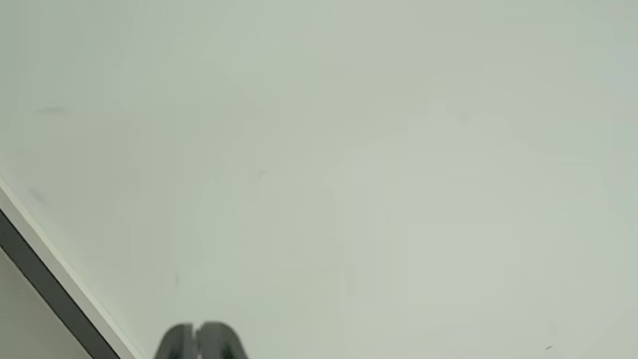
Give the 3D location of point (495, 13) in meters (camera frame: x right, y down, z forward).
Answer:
(0.175, -0.166, 0.681)

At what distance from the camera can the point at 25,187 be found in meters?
0.711

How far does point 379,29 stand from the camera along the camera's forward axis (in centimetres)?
67.9

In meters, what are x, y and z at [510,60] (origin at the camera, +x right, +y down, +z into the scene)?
(0.197, -0.121, 0.698)

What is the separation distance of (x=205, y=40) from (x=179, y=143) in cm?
12.4

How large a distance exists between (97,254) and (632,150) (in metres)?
0.658

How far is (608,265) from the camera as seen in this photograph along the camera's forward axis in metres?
0.785

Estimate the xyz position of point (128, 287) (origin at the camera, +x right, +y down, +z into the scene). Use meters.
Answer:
(-0.265, 0.148, 0.768)

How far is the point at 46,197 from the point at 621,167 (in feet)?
2.284

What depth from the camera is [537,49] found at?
0.695 m

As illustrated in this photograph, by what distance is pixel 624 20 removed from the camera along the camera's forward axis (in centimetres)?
68.9

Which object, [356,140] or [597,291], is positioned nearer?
[356,140]

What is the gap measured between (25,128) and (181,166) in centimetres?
20.6

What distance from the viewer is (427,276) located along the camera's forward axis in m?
0.781

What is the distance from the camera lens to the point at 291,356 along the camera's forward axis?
815 mm

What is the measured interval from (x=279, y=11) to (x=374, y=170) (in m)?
0.214

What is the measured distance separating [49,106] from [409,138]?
1.425 ft

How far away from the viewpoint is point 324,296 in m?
0.785

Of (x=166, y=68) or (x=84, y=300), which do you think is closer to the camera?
(x=166, y=68)

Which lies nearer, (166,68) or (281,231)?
(166,68)

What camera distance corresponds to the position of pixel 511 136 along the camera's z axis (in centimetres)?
72.5
